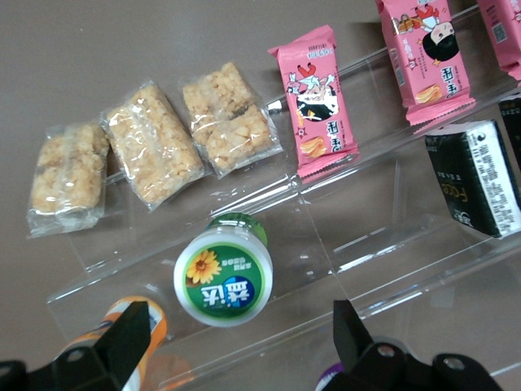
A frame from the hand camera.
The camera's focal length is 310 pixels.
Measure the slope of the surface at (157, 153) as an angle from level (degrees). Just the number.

24

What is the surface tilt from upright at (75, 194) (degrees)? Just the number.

71

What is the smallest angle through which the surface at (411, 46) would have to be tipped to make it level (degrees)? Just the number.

3

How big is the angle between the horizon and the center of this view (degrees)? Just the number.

85

